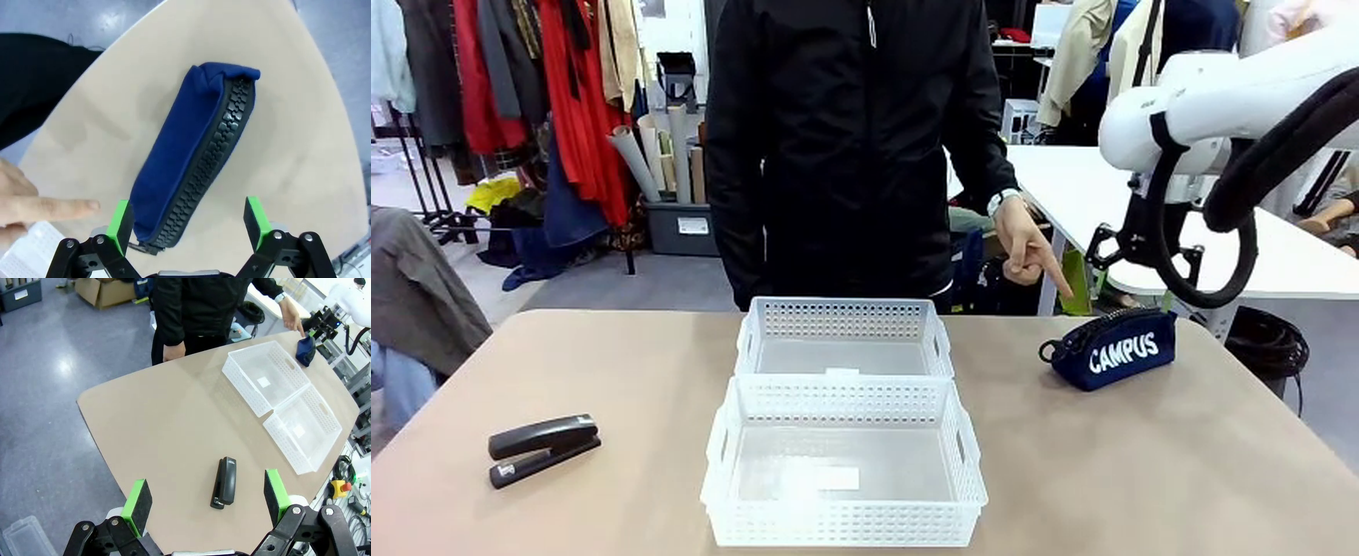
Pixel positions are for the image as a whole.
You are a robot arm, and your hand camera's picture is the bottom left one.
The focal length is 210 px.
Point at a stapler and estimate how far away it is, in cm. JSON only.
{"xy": [224, 482], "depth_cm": 43.5}
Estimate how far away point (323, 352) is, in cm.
290.0
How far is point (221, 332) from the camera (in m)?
0.832
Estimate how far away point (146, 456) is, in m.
0.460
